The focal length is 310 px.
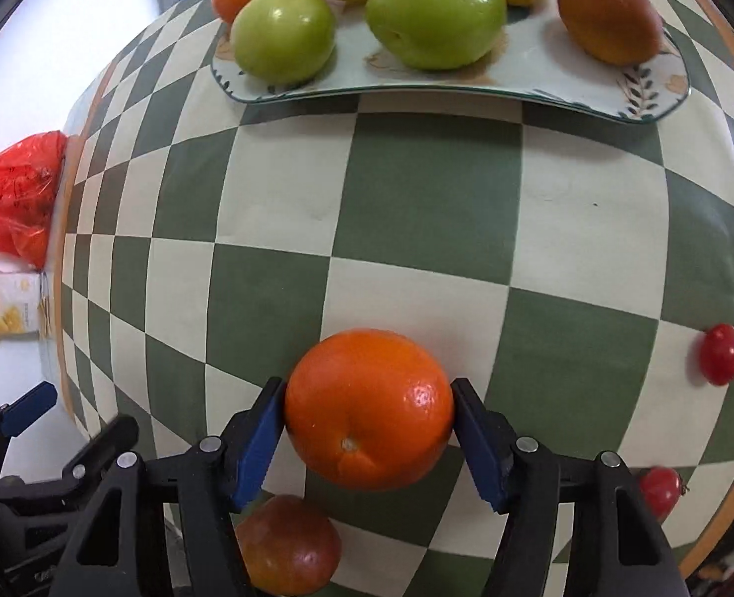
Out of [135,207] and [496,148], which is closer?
[496,148]

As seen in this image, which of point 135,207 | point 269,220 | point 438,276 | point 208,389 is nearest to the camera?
point 438,276

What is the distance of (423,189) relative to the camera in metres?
0.126

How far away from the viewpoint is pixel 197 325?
0.568 ft

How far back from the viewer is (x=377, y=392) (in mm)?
88

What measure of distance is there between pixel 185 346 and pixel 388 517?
0.167 m

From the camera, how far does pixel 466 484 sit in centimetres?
12.4

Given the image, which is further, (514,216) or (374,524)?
(374,524)

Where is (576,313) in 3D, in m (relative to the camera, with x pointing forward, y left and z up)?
(0.107, -0.088, -0.006)

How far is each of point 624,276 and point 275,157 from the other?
18.3 centimetres

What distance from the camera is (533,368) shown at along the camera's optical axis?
114 mm

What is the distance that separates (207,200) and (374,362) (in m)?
0.151

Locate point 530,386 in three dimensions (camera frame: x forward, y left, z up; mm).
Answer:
(114, -70, -38)

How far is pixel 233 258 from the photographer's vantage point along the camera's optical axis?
16.1cm

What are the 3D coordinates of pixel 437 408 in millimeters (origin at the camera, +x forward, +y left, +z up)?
(91, -22, -35)

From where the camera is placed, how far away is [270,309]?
0.153 meters

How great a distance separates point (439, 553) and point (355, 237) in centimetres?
18.2

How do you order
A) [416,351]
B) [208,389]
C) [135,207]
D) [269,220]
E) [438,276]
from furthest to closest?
[135,207] → [208,389] → [269,220] → [438,276] → [416,351]

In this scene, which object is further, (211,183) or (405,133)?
(211,183)

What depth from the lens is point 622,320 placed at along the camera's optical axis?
0.099m

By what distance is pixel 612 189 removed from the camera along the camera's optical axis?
0.319 ft

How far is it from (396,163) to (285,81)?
0.068m

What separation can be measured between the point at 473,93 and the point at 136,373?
30.5 cm
